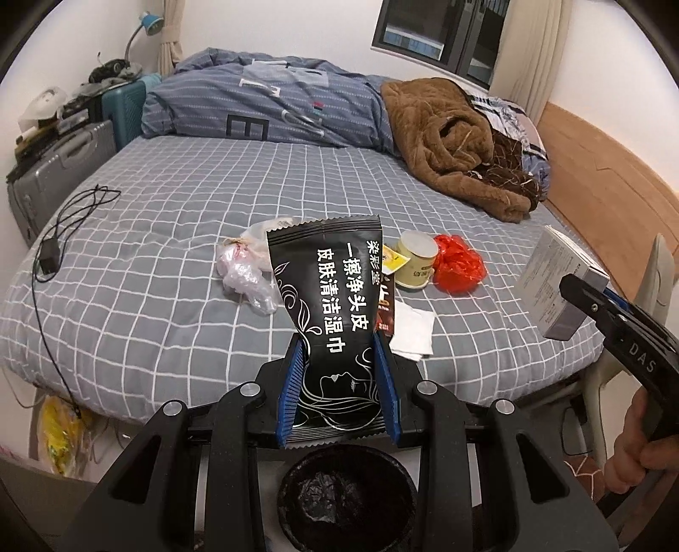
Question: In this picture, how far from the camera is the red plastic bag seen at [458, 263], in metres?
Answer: Estimated at 0.415 metres.

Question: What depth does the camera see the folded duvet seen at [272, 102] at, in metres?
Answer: About 0.728 metres from the camera.

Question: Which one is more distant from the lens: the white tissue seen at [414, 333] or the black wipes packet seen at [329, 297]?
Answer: Looks like the white tissue.

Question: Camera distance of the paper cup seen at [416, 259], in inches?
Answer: 15.0 inches, roughly.

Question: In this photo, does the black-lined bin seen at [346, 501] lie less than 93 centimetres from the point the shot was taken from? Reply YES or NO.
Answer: YES

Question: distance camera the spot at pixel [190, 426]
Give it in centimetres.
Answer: Looks like 6.1 centimetres.

